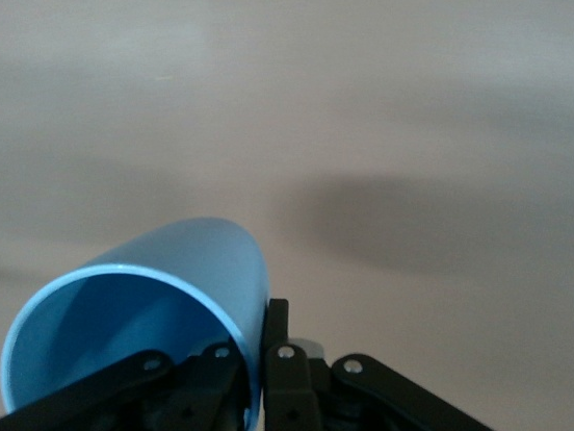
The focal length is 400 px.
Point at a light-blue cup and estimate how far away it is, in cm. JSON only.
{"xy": [183, 287], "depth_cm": 11.9}
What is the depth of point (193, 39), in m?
0.305
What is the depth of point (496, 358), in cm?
35.2
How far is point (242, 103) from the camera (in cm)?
31.4
